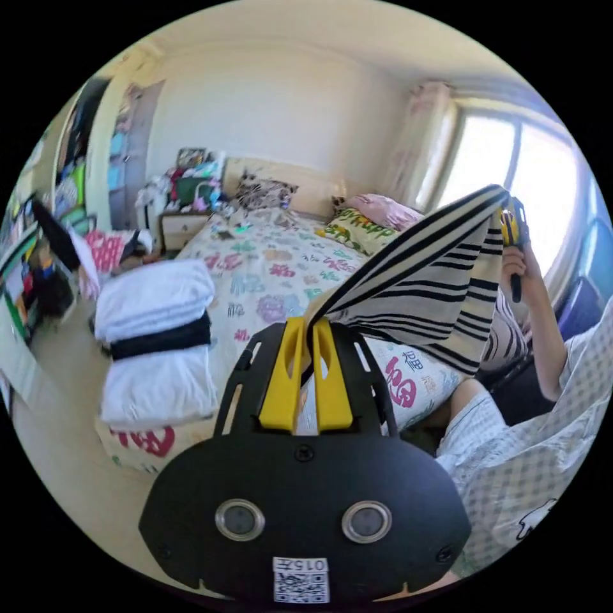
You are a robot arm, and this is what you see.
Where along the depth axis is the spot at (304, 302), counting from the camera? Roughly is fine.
71 cm
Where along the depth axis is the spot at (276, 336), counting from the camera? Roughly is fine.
10 cm
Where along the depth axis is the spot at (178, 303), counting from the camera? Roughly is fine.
35 cm
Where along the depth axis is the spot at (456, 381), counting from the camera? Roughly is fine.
57 cm
